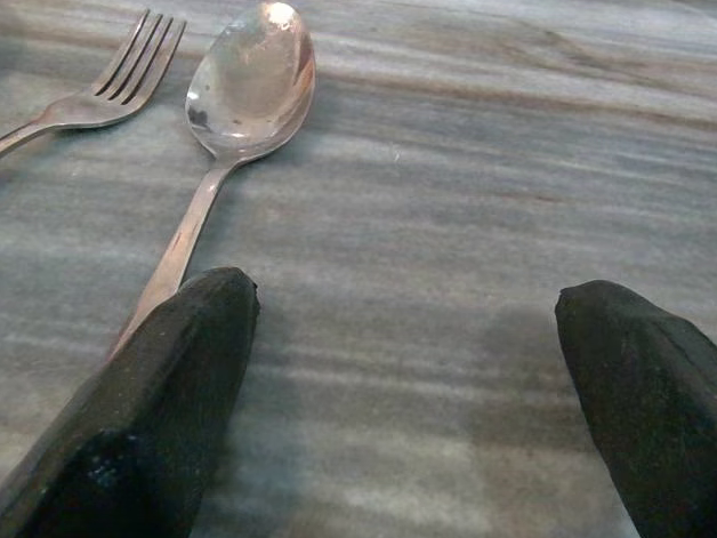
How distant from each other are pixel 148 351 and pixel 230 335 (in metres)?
0.020

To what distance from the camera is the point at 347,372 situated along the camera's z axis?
0.100 metres

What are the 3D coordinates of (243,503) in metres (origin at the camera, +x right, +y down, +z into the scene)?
(-0.020, 0.042, 0.082)

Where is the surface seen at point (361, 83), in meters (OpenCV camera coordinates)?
(0.001, -0.070, 0.174)

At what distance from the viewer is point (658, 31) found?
0.230 meters

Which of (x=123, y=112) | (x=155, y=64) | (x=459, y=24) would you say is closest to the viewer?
(x=123, y=112)

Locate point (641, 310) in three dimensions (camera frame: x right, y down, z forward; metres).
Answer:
(0.049, 0.007, 0.080)

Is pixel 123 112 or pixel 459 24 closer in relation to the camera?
pixel 123 112

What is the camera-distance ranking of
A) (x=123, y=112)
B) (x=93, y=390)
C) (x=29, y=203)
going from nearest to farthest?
(x=93, y=390), (x=29, y=203), (x=123, y=112)

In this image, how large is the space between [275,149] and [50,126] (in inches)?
2.69

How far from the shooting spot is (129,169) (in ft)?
0.437

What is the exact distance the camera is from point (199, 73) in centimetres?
15.4

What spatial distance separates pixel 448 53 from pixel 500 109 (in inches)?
1.75

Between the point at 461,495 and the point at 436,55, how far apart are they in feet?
0.566

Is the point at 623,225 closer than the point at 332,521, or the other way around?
the point at 332,521

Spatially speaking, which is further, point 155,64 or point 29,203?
point 155,64

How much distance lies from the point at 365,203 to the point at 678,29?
0.216 meters

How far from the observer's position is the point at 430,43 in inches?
7.94

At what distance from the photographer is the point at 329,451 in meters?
0.089

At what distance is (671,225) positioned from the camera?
0.454ft

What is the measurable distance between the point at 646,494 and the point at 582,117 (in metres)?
0.143

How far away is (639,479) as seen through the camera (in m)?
0.072

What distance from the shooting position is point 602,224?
0.445ft
